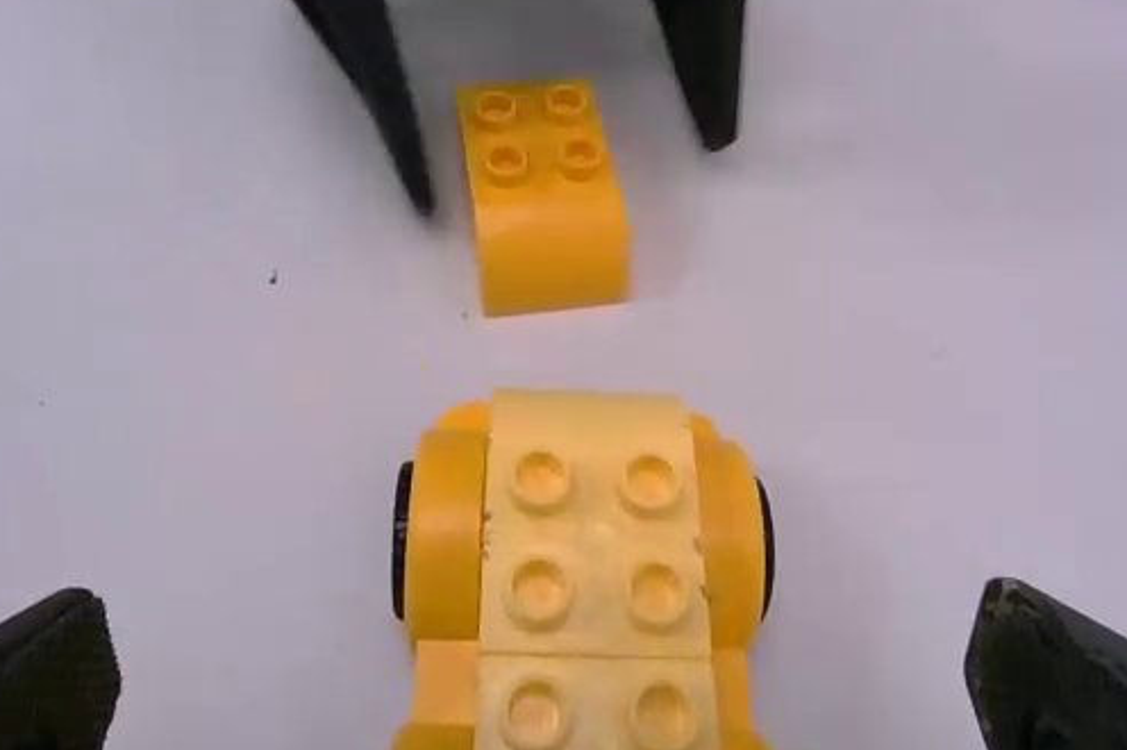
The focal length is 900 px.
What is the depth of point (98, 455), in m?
0.173
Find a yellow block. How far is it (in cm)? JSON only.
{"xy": [553, 228], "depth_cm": 18.6}
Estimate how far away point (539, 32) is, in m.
0.247
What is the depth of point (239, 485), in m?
0.171
